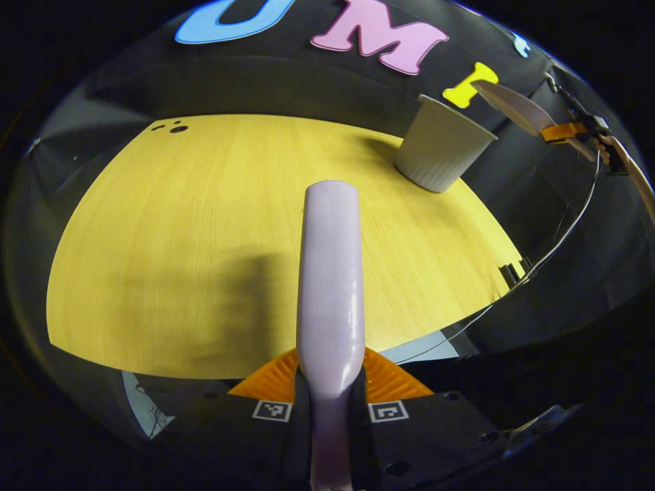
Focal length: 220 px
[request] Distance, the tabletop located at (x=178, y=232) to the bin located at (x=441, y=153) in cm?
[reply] 53.4
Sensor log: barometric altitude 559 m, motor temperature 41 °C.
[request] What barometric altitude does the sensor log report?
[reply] The reported barometric altitude is 559 m.
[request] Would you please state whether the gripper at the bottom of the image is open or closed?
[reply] The gripper appears to be closed around a pale lilac object.
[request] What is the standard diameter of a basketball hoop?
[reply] 18 inches, or about 46 centimetres.
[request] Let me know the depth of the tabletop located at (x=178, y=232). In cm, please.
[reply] 24.8
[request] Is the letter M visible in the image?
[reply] Yes, it is.
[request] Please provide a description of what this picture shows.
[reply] A fisheye view shows a gripper holding a long, pale lilac object above a yellow wooden tabletop, with a grey tapered container, a second gripper-like device on the right and large colourful letters against a dark background.
